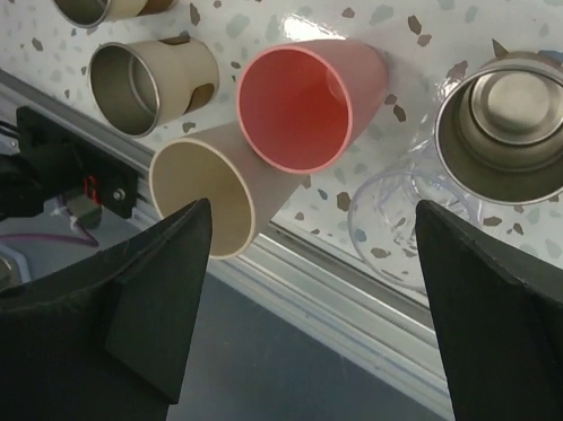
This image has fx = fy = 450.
Taken left-right from the claw, the metal cup located at 514,126 is located 13.9 cm to the right.
Measured against the claw, the tan cup located at 213,166 lies left.
The forward offset of the metal cup located at 514,126 from the gripper's fingertips along the tool axis is 13.1 cm.
